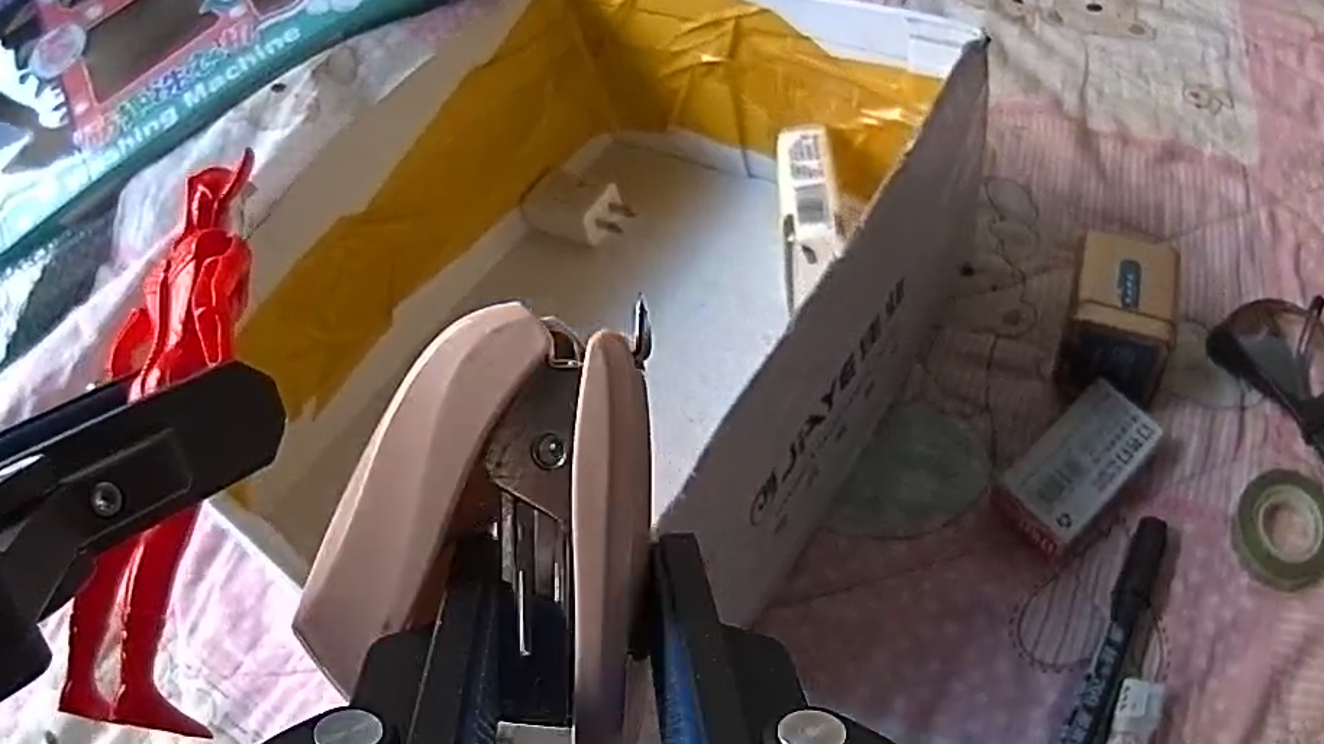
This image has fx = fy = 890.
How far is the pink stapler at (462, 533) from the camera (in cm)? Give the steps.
True size ~ 4.1 cm
Edge pixels: (328, 526), (649, 543)
Size in the image = sqrt((649 - 328)**2 + (543 - 526)**2) = 321 px
Depth = focal length * true size / size in the image = 890 * 4.1 / 321 = 11.4 cm
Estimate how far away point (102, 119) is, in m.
0.595
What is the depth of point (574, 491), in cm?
10.4
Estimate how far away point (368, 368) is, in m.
0.428
